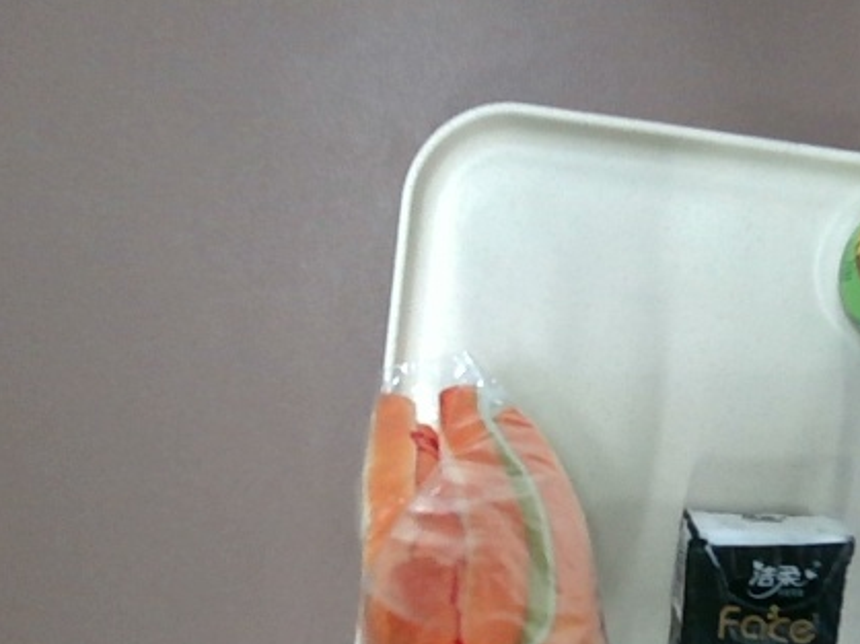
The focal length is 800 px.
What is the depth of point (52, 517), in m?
0.281
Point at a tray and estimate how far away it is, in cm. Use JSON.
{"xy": [634, 272], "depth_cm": 26.5}
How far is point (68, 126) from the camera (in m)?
0.261
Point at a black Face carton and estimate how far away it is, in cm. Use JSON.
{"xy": [758, 577], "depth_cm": 25.2}
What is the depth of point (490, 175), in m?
0.260
